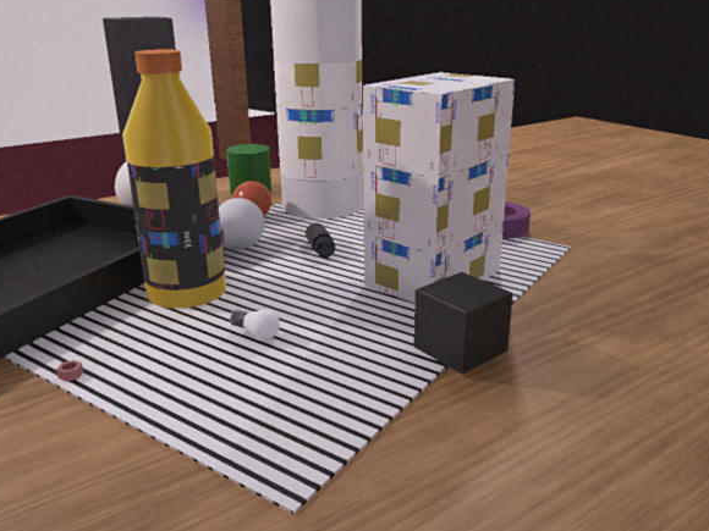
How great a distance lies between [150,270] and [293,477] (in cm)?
22.7

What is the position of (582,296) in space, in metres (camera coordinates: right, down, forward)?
(0.178, 0.024, 0.506)

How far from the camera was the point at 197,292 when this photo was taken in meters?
0.491

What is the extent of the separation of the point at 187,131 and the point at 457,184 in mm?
192

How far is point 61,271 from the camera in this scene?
55.1 centimetres

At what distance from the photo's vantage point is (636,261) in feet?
1.860

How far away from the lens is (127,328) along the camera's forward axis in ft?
1.520

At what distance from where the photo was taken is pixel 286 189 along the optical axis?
684 millimetres

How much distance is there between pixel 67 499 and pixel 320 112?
0.426 metres

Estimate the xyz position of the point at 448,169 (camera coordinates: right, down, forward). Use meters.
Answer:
(0.064, -0.067, 0.448)

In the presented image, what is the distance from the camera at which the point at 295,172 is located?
2.184 ft

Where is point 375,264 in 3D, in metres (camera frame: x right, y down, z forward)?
(0.017, -0.001, 0.508)

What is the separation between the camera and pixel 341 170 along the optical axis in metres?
0.663

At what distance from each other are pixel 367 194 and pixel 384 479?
0.232 meters

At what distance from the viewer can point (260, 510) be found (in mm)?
304

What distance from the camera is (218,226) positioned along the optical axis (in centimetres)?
49.4

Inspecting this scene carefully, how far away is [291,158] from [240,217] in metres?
0.117
